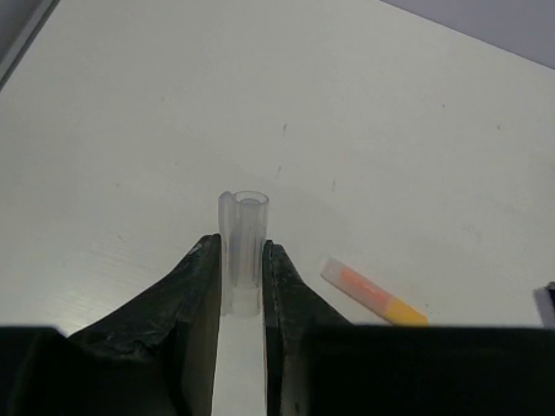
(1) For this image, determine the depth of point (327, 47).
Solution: approx. 61.9 centimetres
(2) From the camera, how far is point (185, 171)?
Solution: approx. 50.2 centimetres
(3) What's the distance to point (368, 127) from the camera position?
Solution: approx. 58.5 centimetres
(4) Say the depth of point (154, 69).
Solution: approx. 54.1 centimetres
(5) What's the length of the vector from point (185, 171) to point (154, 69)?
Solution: approx. 13.4 centimetres
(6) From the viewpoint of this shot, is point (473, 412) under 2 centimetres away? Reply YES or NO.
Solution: NO
